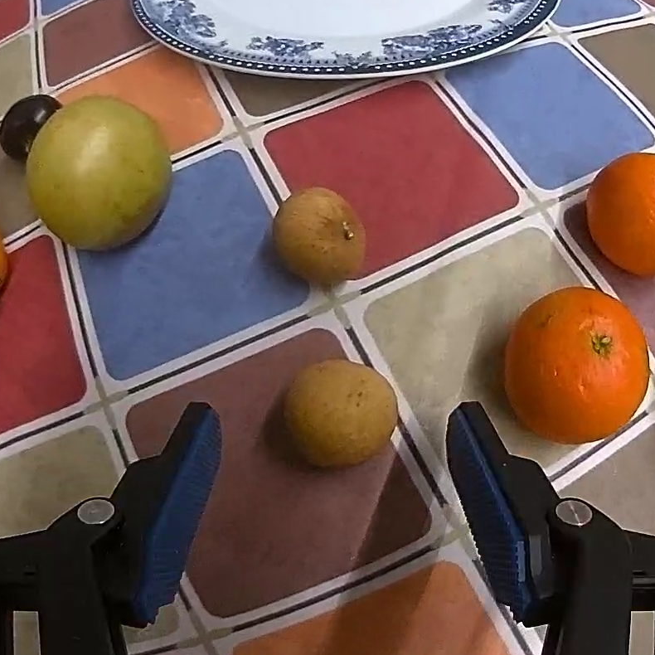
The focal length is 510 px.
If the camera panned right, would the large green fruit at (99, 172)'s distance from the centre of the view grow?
Yes
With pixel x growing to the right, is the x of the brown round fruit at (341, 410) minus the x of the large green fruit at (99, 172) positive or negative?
Positive
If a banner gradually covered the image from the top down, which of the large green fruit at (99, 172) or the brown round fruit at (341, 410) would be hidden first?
The large green fruit
